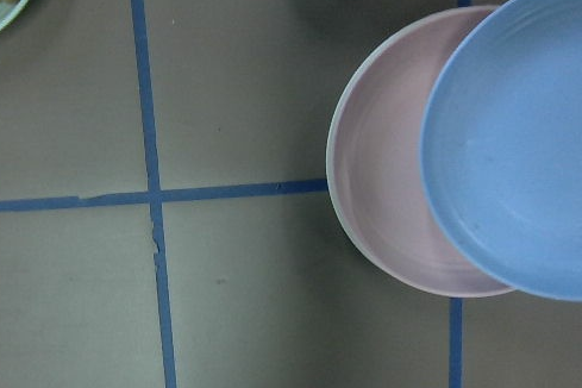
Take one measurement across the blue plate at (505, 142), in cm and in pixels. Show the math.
Physical size ~ 19.6 cm
Edge pixels: (505, 4), (505, 283)
Size in pixels = 283 - 4 = 279 px
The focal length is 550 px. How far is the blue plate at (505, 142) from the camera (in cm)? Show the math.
Distance from the camera = focal length * physical size / size in pixels = 550 * 19.6 / 279 = 38.6 cm
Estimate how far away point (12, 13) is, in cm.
42.3
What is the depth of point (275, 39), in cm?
43.2
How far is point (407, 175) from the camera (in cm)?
43.2
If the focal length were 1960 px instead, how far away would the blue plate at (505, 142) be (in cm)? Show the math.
Distance from the camera = focal length * physical size / size in pixels = 1960 * 19.6 / 279 = 137.7 cm
